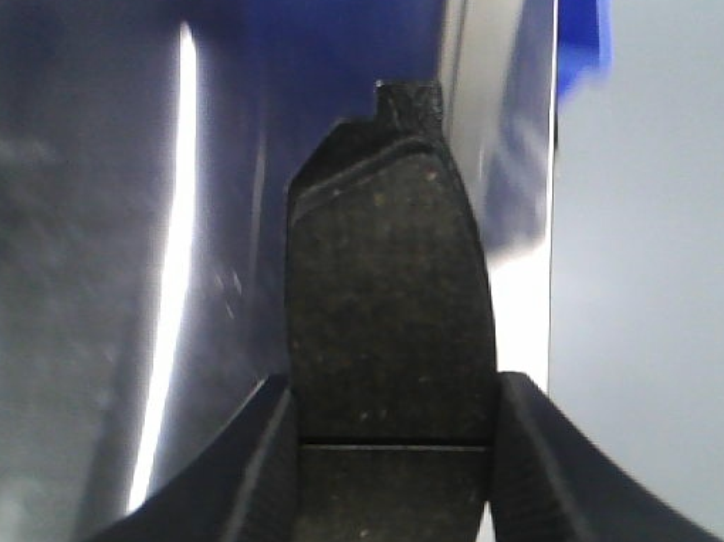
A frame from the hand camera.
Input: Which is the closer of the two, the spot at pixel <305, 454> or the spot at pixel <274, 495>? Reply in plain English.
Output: That's the spot at pixel <274, 495>.
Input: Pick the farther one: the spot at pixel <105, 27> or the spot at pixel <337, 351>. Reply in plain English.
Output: Probably the spot at pixel <105, 27>.
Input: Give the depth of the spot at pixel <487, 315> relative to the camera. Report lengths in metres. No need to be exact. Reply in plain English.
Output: The depth is 0.11 m.
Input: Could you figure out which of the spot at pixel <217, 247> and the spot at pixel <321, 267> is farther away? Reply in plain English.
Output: The spot at pixel <217, 247> lies farther out.
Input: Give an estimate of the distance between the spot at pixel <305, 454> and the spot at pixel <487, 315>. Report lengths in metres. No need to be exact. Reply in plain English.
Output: Close to 0.04 m.
